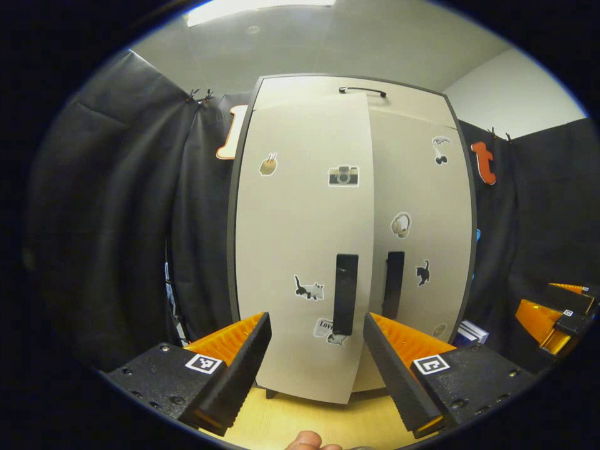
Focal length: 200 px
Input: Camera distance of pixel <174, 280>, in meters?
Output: roughly 0.673 meters
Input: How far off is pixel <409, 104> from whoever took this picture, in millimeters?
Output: roughly 343 millimeters
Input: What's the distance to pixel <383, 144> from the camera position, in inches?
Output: roughly 12.4 inches
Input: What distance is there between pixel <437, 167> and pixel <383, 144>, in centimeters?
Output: roughly 11.8 centimeters
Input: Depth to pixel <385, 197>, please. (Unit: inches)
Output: roughly 12.2 inches
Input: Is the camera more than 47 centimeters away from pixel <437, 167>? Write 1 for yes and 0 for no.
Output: 0
